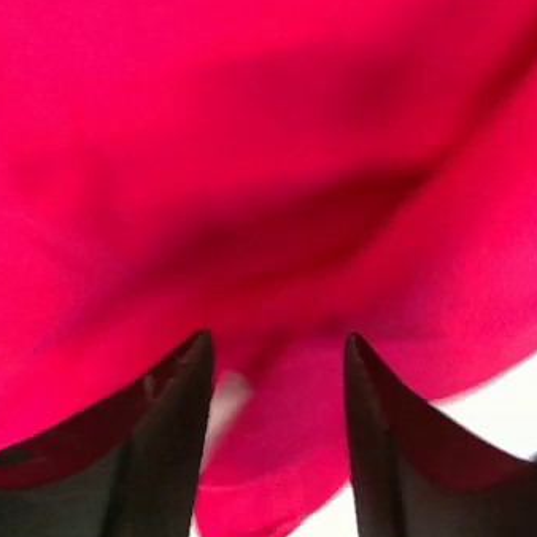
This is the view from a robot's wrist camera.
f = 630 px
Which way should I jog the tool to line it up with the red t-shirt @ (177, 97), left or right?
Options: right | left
left

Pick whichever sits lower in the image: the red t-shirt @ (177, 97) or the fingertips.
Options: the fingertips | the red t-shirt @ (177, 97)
the fingertips

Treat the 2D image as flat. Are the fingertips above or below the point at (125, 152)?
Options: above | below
below

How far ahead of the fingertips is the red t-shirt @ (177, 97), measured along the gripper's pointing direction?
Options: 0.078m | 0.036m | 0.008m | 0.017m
0.036m

